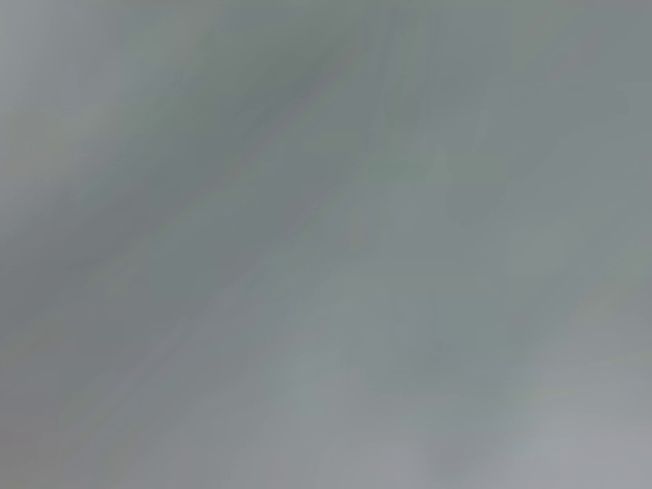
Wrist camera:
Q1. what depth is the spot at pixel x=289, y=298 at
Measure in mm.
A1. 283 mm

Q2. Tell me the distance between the camera and the spot at pixel x=644, y=161. Measure in mm.
A2. 257 mm

Q3. Quick one: depth of the spot at pixel x=328, y=436 (mm)?
A3. 277 mm

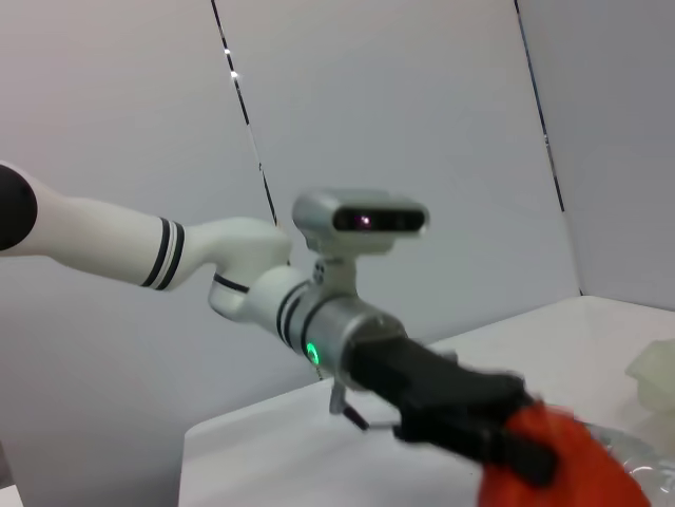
Q4. what depth is the spot at pixel x=227, y=475 at
Measure in mm.
A4. 642 mm

Q5. Tell me the distance between the camera and the spot at pixel x=481, y=317. Measure in mm.
A5. 923 mm

Q6. Quick one: depth of the spot at pixel x=143, y=244 (mm)?
A6. 490 mm

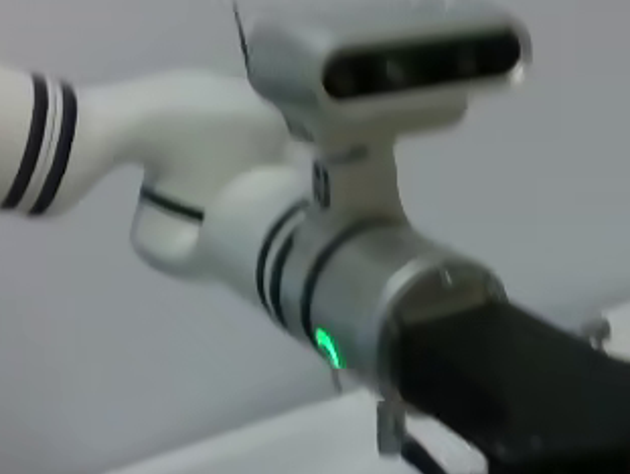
Q7. what depth is the spot at pixel x=560, y=458 at
Measure in mm.
A7. 354 mm

Q8. Tell me the distance between the camera and the spot at pixel x=588, y=248. Measure in mm.
A8. 906 mm

Q9. Quick one: depth of the spot at pixel x=258, y=359 (mm)?
A9. 881 mm

